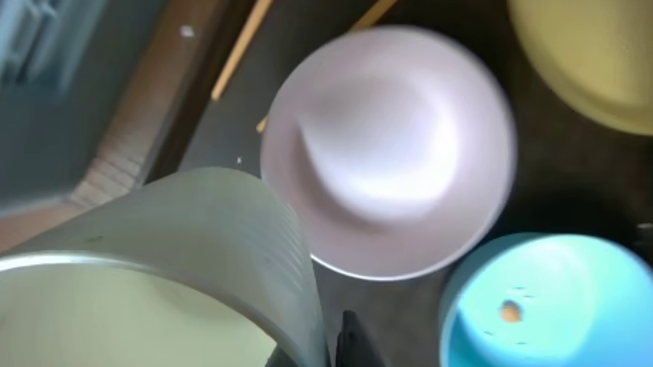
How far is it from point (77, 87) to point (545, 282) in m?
0.274

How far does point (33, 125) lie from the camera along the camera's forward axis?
19.1 cm

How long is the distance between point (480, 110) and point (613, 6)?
11.1cm

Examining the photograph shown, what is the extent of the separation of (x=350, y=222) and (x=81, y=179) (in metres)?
0.156

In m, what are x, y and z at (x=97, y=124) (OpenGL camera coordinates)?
(-0.121, 0.031, -0.242)

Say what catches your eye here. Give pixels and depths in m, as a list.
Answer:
- white bowl [389, 151]: 0.263 m
- small white cup [83, 343]: 0.114 m

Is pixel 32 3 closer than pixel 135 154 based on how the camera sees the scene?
Yes

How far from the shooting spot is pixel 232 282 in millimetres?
74

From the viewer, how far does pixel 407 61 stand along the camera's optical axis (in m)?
0.230

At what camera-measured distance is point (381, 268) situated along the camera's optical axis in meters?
0.236

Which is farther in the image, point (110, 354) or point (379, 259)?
point (379, 259)

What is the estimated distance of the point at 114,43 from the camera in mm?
219

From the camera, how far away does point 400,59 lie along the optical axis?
0.748 ft

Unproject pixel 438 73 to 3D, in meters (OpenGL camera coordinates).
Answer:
(0.056, 0.055, -0.229)

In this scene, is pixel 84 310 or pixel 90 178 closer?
pixel 84 310

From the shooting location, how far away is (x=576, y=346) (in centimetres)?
28.3

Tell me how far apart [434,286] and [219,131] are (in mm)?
156

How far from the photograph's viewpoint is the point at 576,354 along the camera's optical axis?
0.927 feet
